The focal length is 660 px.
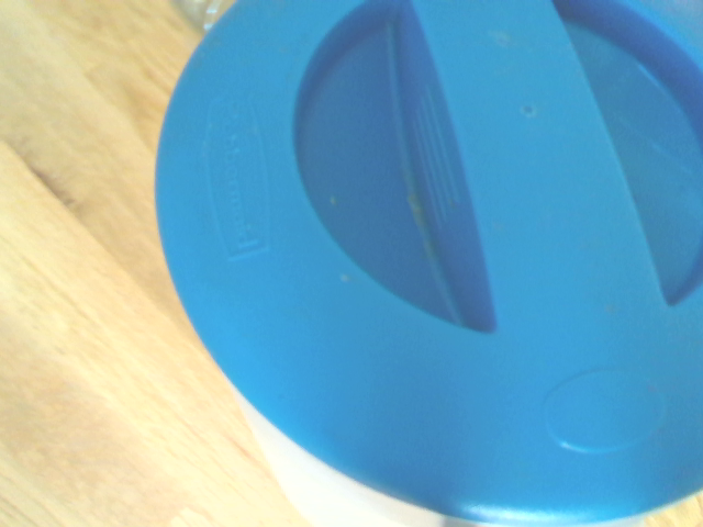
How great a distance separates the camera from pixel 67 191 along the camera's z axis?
0.33 metres

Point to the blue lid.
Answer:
(439, 254)

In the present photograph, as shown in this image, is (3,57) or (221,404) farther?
(221,404)

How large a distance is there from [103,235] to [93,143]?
0.05 meters

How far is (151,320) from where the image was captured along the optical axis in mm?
346

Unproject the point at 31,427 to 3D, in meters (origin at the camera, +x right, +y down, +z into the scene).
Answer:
(-0.161, 0.085, 0.336)

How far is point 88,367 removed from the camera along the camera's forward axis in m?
0.34

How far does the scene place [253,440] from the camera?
14.40 inches

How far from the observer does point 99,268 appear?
13.30 inches

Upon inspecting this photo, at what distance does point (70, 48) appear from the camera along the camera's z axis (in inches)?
12.83

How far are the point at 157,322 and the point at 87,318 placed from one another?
3.4 centimetres

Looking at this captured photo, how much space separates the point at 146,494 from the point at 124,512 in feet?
0.04

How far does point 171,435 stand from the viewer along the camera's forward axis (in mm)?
353

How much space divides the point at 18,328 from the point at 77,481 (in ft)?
0.27

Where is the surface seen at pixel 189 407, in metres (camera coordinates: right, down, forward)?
(-0.087, 0.080, 0.354)

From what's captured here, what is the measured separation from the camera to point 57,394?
33.7cm
